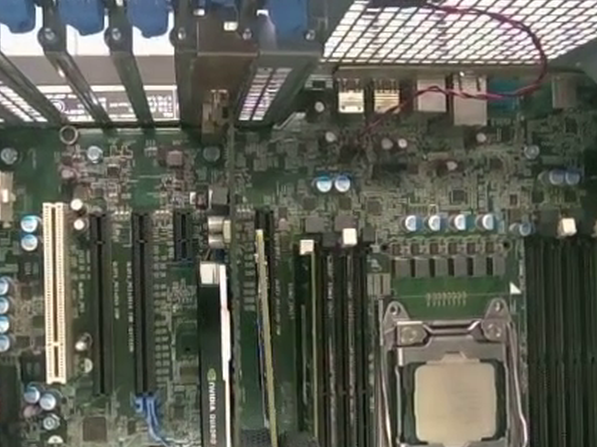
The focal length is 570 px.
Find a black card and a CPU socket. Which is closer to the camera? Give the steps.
Black card: at (216, 362), depth ≈ 21.6 cm
CPU socket: at (454, 404), depth ≈ 28.8 cm
Compare the depths: 21.6 < 28.8
Answer: black card
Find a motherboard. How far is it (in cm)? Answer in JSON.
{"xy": [456, 182], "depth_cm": 29.7}
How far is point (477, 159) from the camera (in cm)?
29.8
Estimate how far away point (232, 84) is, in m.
0.21
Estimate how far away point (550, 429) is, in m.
0.30
